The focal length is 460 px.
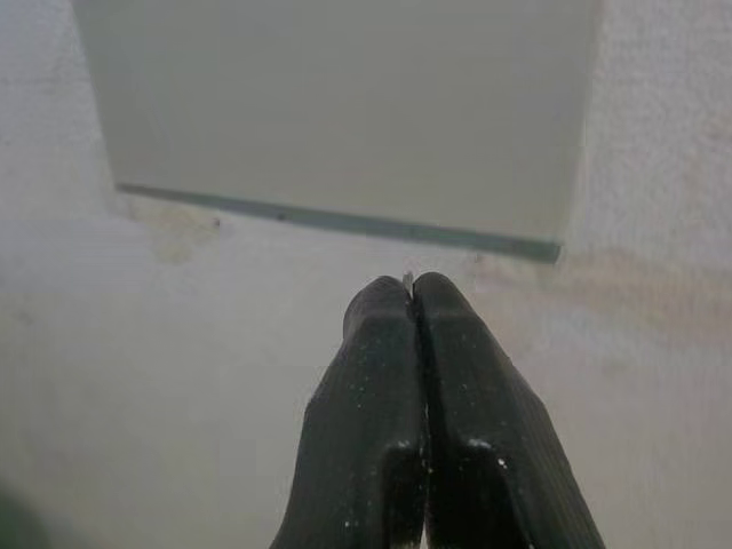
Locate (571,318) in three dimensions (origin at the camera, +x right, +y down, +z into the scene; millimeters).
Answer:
(88, 21, 198)

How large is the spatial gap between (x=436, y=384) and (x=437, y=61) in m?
0.149

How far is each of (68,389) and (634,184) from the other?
525 mm

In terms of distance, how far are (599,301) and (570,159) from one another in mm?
60

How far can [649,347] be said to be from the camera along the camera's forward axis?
18.7 centimetres

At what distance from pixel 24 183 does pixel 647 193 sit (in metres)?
0.415

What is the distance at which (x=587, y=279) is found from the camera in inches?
7.39

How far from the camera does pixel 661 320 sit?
18.0 cm

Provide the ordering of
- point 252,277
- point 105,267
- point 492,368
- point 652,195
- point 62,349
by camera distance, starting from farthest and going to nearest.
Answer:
point 62,349, point 105,267, point 252,277, point 652,195, point 492,368

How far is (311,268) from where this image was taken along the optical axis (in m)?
0.254

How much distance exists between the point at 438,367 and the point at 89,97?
306 mm

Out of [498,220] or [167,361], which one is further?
[167,361]

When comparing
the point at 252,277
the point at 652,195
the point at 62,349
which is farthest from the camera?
the point at 62,349

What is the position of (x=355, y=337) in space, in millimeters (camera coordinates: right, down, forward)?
(-2, 11, 72)

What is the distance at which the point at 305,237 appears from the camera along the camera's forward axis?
0.248 metres

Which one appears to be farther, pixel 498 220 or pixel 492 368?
pixel 498 220

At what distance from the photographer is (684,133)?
0.153 meters

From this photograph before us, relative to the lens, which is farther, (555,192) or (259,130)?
(259,130)

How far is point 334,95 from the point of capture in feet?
0.670

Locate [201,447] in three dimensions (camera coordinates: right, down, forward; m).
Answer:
(-0.138, 0.151, 0.391)

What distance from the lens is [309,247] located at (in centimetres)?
24.9

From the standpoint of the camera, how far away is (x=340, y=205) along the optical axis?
0.228 meters

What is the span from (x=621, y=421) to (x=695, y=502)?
4.6cm
